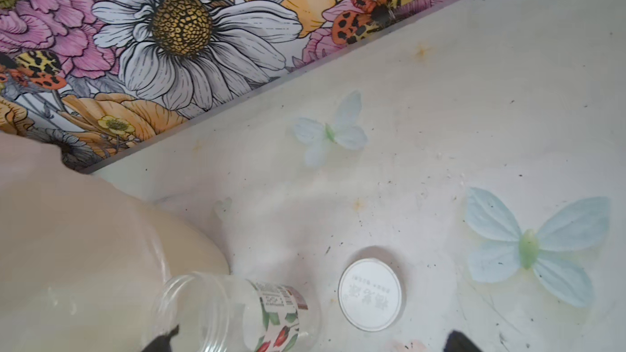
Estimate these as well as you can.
Give the labelled jar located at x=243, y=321's location relative to the fingertip point as (x, y, z) in centimeters; axes follow the camera with x right, y down, z forward.
[-4.6, 5.0, 12.7]

How is the white lid positioned relative to the gripper's fingertips? Answer with x, y, z in centimeters, where the camera axes are x right, y down, z forward.
[6.3, 5.6, 20.6]

